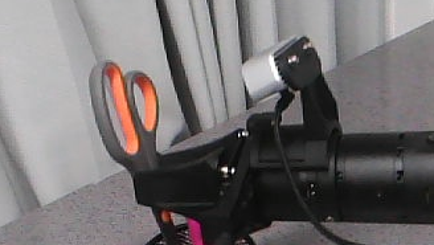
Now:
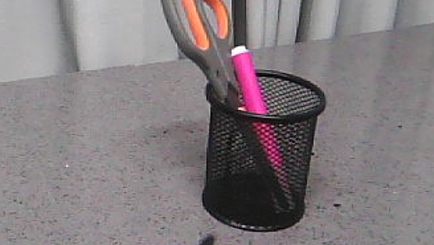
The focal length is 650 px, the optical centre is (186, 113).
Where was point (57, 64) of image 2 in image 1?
[15, 204]
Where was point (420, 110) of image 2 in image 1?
hidden
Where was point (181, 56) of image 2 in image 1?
hidden
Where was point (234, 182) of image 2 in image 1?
out of view
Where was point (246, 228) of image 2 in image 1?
out of view
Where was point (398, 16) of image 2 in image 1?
[340, 50]
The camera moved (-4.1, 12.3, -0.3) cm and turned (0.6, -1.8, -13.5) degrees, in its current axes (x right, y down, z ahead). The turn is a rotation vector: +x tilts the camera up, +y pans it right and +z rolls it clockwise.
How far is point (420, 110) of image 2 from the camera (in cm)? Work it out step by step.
In image 1: hidden, so can't triangulate
Depth by eye ≈ 70.5 cm
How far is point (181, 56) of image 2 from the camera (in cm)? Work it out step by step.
In image 1: hidden, so can't triangulate
Depth by eye ≈ 81.3 cm
